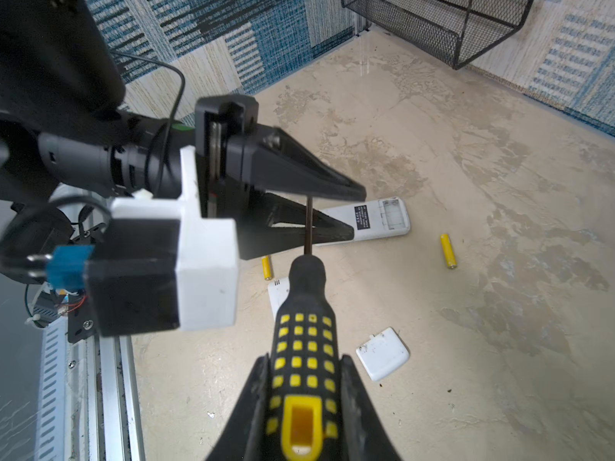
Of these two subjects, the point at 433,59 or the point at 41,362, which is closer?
the point at 41,362

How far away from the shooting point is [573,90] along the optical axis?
40.9cm

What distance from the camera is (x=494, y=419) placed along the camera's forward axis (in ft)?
0.822

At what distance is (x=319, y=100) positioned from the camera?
0.544 meters

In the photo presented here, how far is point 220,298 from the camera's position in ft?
0.290

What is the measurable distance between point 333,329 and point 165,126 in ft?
0.519

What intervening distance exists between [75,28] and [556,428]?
436 millimetres

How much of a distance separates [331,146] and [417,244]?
22.4 cm

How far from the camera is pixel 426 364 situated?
0.924 ft

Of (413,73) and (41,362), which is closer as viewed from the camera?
(41,362)

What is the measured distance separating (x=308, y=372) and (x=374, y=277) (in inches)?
10.98

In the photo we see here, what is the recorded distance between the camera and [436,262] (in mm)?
332

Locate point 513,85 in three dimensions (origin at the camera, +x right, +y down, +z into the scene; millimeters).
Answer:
(364, -241, 465)

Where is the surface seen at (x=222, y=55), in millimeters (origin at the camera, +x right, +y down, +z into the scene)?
(-197, -380, 593)

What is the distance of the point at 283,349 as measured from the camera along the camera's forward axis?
3.14 inches

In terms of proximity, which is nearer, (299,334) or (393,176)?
(299,334)

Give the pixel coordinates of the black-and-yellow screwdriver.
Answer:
(303, 319)

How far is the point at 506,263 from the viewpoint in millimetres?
316
